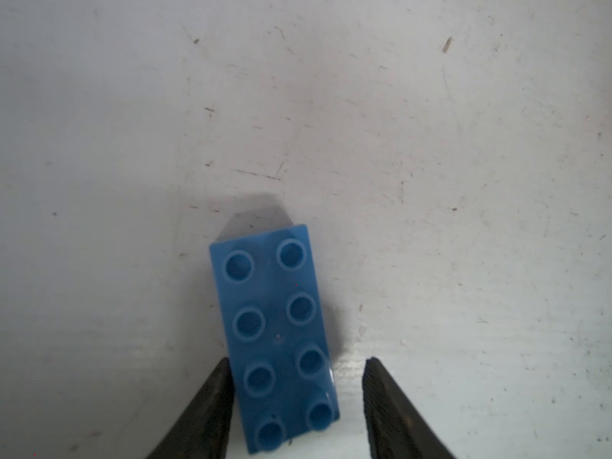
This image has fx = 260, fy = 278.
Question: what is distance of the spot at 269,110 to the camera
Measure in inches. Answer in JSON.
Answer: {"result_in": 3.8}

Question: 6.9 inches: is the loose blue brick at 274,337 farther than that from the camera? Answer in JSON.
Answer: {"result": false}

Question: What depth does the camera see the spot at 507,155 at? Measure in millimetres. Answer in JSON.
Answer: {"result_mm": 127}

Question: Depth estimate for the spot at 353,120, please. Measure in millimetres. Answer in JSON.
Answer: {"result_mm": 106}

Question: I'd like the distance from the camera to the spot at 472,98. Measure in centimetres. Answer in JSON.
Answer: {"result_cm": 12.1}

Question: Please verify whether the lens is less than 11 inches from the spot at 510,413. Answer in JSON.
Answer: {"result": true}

